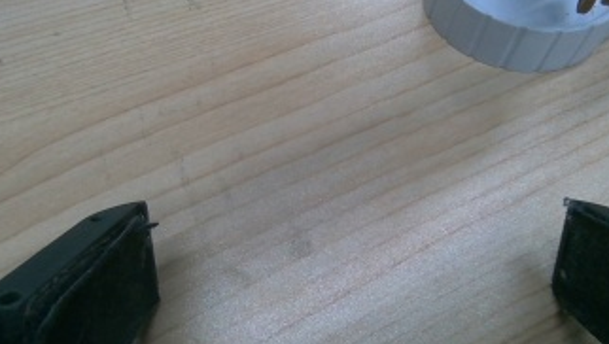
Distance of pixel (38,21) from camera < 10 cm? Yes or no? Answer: no
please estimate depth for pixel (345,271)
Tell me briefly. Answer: Pixel (345,271) is at a depth of 9.5 cm.
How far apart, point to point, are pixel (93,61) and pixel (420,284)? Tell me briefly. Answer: The estimated distance from pixel (420,284) to pixel (93,61) is 11.6 cm.
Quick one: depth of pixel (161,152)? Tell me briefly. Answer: Looking through the camera, pixel (161,152) is about 11.2 cm away.
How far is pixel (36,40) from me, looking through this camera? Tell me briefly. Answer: In camera coordinates, pixel (36,40) has a depth of 13.3 cm.
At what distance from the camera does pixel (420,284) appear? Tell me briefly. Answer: In camera coordinates, pixel (420,284) has a depth of 9.3 cm.
